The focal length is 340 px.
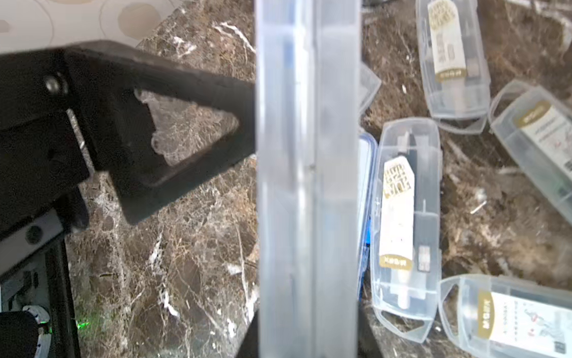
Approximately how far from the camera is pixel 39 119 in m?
0.117

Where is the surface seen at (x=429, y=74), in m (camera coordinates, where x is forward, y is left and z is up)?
(0.251, -0.113, 0.076)

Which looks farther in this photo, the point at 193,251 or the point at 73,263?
the point at 73,263

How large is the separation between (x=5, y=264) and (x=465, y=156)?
0.256 meters

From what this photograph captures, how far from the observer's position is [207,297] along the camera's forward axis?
31.4cm

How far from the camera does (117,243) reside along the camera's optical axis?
1.238 ft

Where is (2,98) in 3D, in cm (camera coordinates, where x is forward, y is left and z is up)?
(10.3, 8.3, 2.3)

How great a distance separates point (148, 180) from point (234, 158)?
3.8 cm

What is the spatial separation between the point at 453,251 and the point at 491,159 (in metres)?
0.067

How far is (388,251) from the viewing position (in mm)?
237

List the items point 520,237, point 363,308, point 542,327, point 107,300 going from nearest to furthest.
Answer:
point 542,327
point 520,237
point 363,308
point 107,300

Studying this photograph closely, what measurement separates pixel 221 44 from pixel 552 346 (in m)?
0.368

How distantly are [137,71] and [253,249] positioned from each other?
8.26 inches

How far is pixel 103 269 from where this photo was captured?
0.377 metres

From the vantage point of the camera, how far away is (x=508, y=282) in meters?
0.208

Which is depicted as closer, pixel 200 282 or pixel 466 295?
pixel 466 295

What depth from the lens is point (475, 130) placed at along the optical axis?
0.237 meters

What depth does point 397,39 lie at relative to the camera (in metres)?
0.286

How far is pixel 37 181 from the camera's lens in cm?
11.8

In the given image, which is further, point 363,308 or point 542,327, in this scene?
point 363,308

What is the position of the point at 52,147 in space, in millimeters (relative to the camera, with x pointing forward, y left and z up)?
(123, 81, 11)

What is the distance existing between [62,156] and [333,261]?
112mm

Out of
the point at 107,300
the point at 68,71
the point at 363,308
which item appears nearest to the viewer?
the point at 68,71
